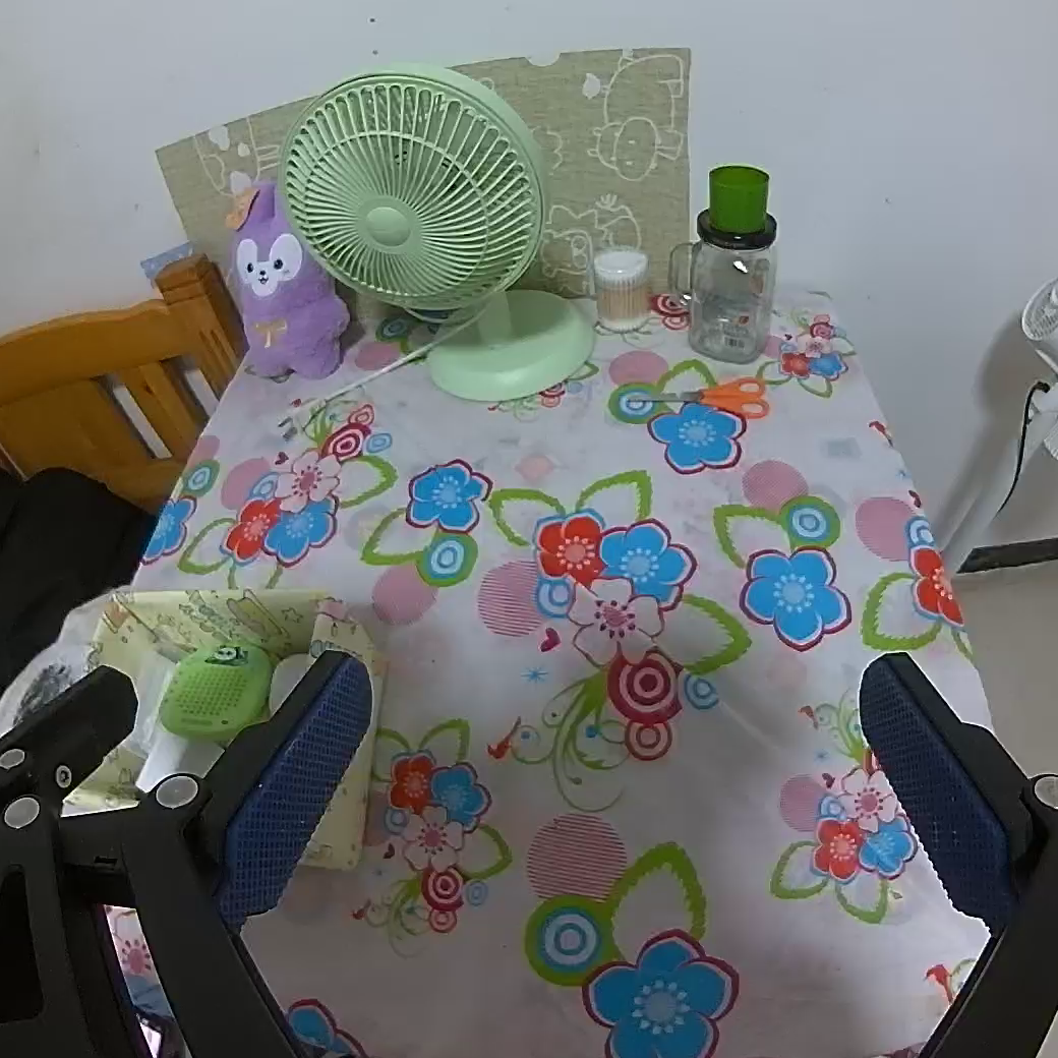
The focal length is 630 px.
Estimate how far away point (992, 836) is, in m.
0.061
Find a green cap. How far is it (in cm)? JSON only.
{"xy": [740, 200], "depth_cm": 48.2}
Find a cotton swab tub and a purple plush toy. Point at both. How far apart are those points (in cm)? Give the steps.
Cotton swab tub: at (621, 290), depth ≈ 61.1 cm
Purple plush toy: at (283, 288), depth ≈ 56.3 cm
Gap across the image ≈ 35.0 cm
Depth gap = 61.1 − 56.3 = 4.8 cm
Distance = √(gap across the image² + depth gap²) = √(35.0² + 4.8²) = 35.3 cm
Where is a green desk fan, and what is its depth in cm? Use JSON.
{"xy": [415, 207], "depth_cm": 39.3}
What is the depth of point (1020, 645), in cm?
110.8
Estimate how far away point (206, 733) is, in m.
0.292
